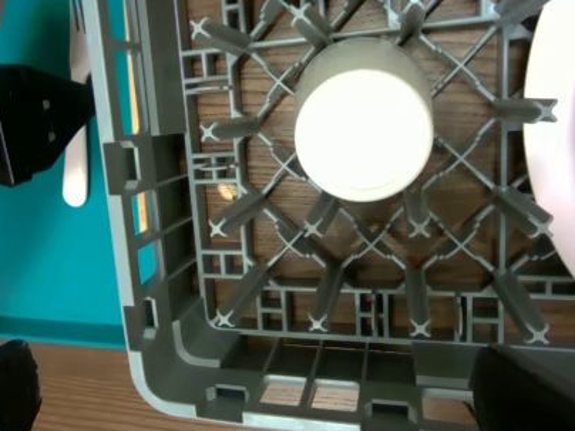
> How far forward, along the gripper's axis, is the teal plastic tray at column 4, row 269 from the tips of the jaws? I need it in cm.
Approx. 28.6 centimetres.
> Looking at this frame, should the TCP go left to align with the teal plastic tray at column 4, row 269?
Yes
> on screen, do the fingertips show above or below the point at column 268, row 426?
Above.
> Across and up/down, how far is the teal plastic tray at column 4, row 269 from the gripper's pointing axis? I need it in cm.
Left by 23.4 centimetres, down by 16.7 centimetres.
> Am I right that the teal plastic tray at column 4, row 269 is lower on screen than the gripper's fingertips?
No.
